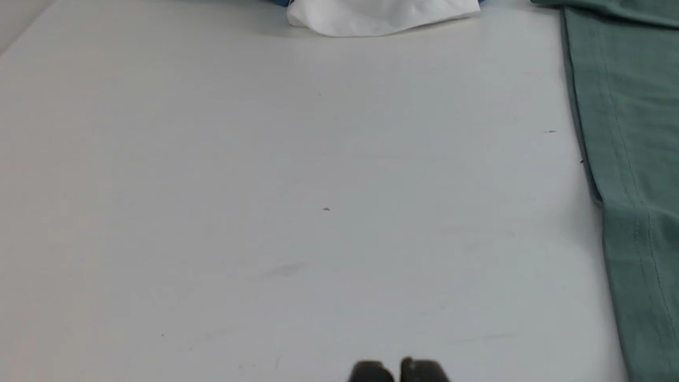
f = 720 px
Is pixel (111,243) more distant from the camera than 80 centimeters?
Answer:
no
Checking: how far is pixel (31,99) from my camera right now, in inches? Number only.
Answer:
20.1
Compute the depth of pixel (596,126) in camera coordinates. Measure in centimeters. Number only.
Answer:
41.5
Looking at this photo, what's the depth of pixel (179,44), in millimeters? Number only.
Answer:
566
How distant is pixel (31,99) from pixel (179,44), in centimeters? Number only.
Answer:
11.5
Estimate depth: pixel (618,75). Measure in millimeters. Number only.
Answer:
461
